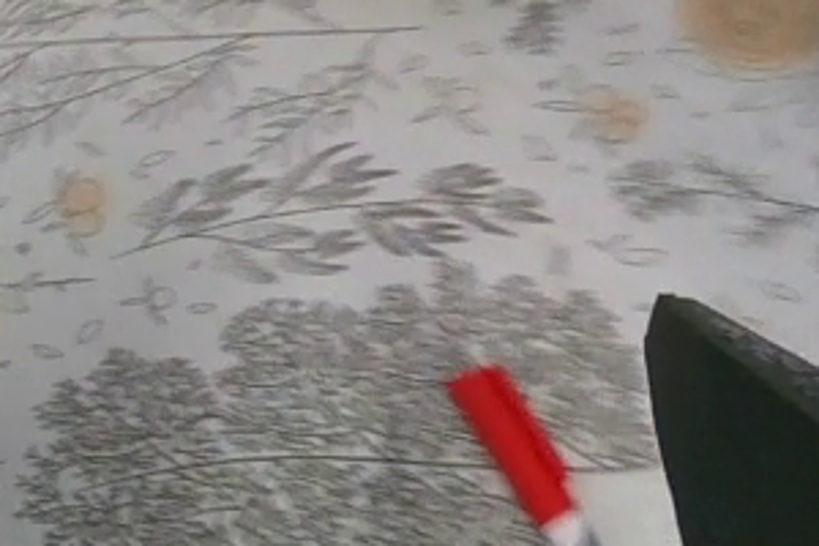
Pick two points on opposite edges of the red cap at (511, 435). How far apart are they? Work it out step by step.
Actual span ≈ 3.9 cm
Endpoints: (471, 372), (562, 514)
Span in the image = sqrt((562 - 471)^2 + (514 - 372)^2) = 169 px
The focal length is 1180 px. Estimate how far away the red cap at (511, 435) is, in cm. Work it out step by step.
Depth = focal length * actual span / span in the image = 1180 * 3.9 / 169 = 27.2 cm
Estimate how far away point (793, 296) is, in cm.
29.4
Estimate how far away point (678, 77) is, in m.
0.319
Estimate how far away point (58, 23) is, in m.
0.336
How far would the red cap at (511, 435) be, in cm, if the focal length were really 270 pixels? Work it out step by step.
Depth = focal length * actual span / span in the image = 270 * 3.9 / 169 = 6.2 cm
